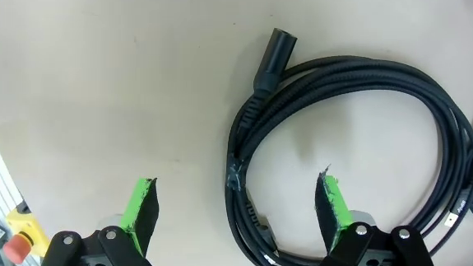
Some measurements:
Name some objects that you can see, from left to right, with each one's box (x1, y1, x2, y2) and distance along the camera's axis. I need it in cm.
- red emergency stop button: [3, 234, 32, 264], 29.6 cm
- black cable connector: [246, 199, 277, 252], 18.4 cm
- black cable connector: [253, 28, 297, 95], 14.5 cm
- black cable connector: [444, 187, 471, 227], 16.6 cm

